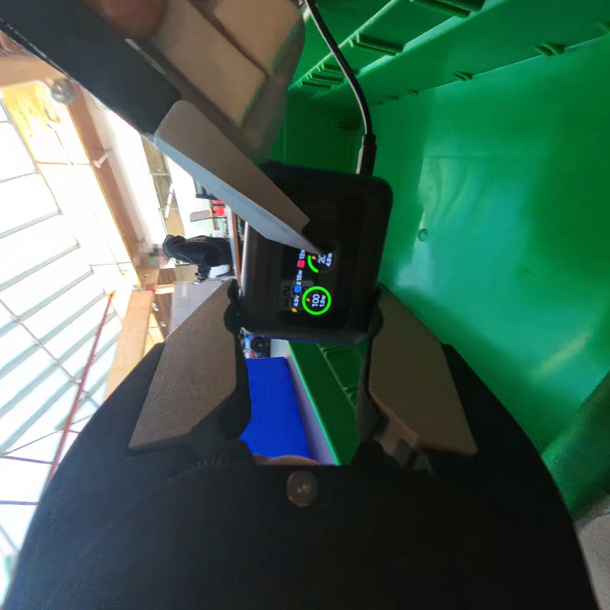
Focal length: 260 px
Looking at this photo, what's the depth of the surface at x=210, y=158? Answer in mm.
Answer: about 78 millimeters
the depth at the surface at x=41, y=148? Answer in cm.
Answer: about 491 centimeters
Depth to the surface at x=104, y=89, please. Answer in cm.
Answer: about 7 centimeters
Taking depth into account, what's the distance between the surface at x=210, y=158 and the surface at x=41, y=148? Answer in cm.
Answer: about 749 centimeters
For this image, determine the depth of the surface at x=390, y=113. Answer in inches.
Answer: about 9 inches
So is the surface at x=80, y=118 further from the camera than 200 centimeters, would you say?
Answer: yes
